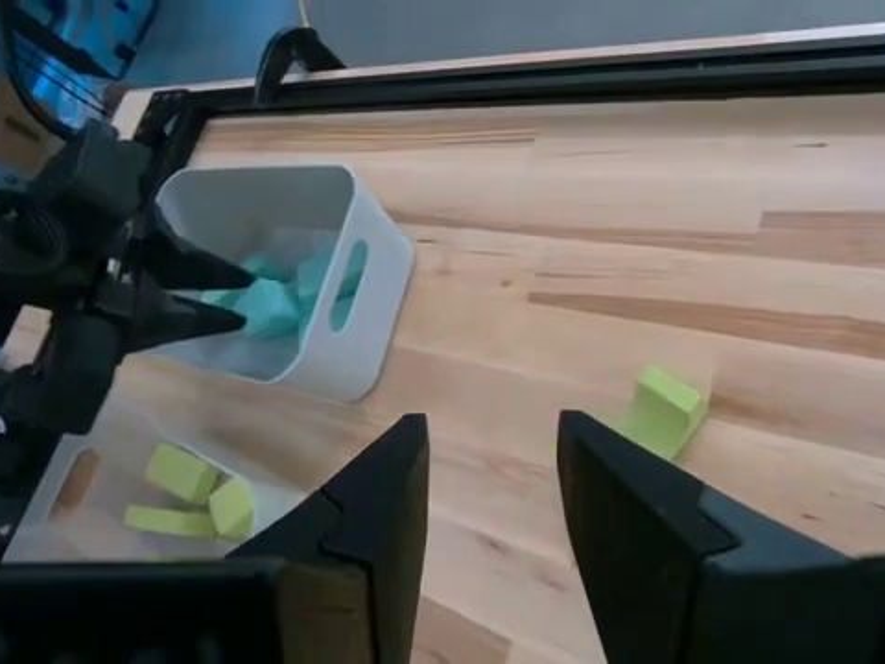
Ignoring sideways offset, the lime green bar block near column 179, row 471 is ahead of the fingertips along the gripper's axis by 10.7 in.
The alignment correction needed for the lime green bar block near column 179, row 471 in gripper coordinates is 7.9 in to the left and 7.4 in down.
